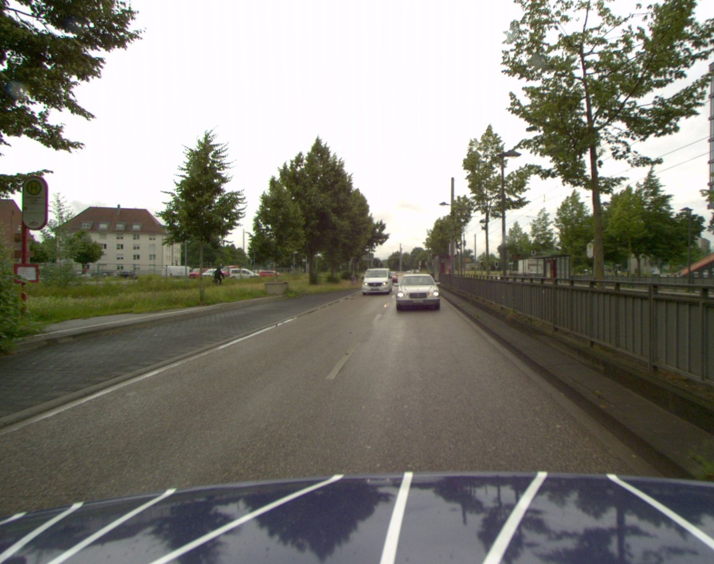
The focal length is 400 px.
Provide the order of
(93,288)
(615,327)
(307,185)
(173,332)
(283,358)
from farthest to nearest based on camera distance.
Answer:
(307,185)
(93,288)
(173,332)
(283,358)
(615,327)

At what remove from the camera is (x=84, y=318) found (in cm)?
1359

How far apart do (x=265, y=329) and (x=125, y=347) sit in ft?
11.8

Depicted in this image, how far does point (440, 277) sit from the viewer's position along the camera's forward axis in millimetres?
36195

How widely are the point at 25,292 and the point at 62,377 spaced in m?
2.20

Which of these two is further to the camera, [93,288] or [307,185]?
[307,185]

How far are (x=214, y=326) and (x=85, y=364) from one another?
16.8 ft

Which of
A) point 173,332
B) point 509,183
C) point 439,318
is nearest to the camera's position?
point 173,332

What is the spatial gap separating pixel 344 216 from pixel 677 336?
33.4 metres

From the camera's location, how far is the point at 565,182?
6.91 metres

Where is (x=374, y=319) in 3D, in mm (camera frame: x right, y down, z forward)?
(712, 1306, 13951)

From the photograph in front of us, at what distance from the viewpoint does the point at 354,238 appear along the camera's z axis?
147ft

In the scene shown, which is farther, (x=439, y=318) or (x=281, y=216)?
(x=281, y=216)

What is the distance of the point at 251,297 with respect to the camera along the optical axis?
74.8ft

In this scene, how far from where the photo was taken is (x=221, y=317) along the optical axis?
49.6 ft

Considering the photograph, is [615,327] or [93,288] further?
[93,288]

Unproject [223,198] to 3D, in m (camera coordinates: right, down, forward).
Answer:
(-5.76, -3.74, 18.54)

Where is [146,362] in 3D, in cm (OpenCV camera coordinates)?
(-385, 150, 805)

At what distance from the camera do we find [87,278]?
1058 inches

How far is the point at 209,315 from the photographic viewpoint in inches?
585

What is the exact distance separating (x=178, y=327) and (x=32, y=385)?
587 centimetres

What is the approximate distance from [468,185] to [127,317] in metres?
12.8

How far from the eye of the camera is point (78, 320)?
43.4ft
